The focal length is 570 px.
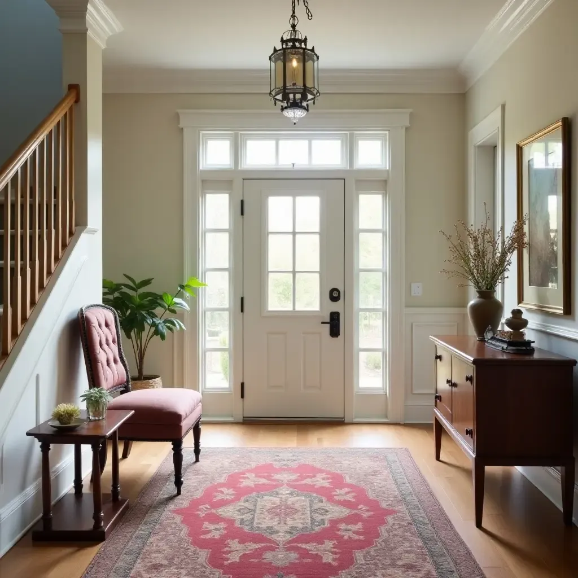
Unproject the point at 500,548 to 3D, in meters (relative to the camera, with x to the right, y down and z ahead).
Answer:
(0.99, 1.21, 2.63)

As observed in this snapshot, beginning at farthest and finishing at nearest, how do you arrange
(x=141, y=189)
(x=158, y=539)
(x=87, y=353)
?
(x=141, y=189) > (x=87, y=353) > (x=158, y=539)

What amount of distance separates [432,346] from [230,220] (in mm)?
2078

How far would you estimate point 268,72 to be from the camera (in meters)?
4.78

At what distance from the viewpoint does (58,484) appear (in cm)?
317

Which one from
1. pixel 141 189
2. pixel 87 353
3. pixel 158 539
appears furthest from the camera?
pixel 141 189

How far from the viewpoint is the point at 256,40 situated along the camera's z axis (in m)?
4.19

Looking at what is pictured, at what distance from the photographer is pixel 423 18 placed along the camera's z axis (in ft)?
12.6

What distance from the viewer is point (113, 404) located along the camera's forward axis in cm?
328

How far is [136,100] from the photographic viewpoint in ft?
16.1

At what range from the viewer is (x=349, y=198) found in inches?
193

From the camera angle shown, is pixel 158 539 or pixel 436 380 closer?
pixel 158 539

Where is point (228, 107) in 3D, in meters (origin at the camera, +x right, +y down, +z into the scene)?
(-0.52, -1.58, 4.91)

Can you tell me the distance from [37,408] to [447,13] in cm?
350

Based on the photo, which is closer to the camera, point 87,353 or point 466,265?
point 87,353

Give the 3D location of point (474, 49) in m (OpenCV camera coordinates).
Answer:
(1.42, -1.83, 4.31)

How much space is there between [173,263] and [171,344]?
707 mm

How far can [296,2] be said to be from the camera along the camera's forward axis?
3.55m

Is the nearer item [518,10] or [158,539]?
[158,539]

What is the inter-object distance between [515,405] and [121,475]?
7.89 feet

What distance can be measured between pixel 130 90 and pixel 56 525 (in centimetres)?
359

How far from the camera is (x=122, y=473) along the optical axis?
363 cm

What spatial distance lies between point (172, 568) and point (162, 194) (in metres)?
3.25
